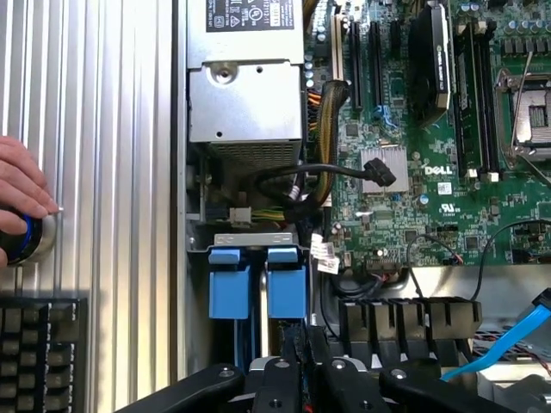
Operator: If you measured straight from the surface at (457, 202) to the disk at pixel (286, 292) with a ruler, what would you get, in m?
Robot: 0.222
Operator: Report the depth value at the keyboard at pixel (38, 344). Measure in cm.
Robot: 30.6
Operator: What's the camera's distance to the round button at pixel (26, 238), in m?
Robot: 0.321
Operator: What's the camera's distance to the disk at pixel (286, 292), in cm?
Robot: 18.6
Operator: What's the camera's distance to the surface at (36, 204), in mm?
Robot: 318
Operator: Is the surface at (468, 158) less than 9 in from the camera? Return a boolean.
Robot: false
